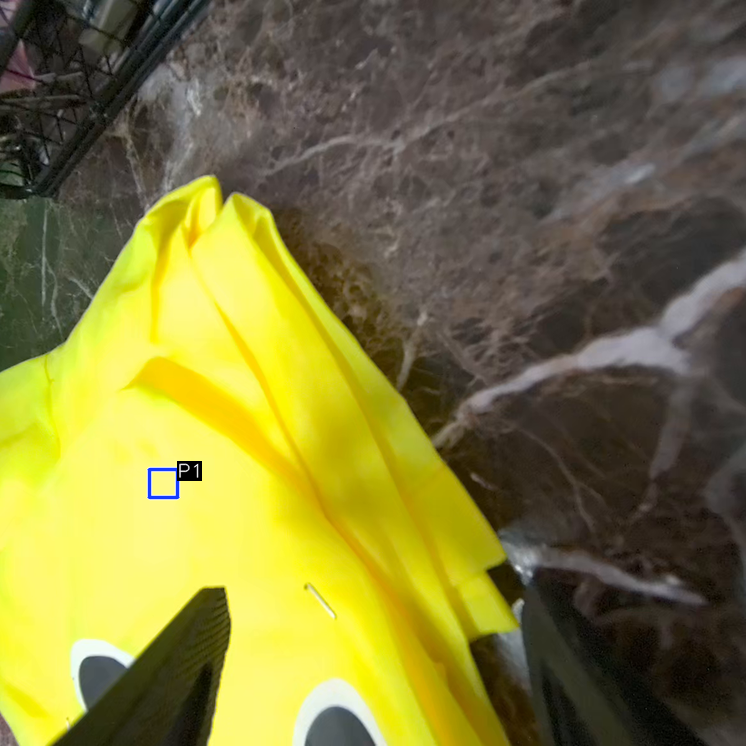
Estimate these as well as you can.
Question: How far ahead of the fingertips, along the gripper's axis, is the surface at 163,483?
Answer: 4.3 cm.

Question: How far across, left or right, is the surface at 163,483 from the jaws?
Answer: Left by 6.7 cm.

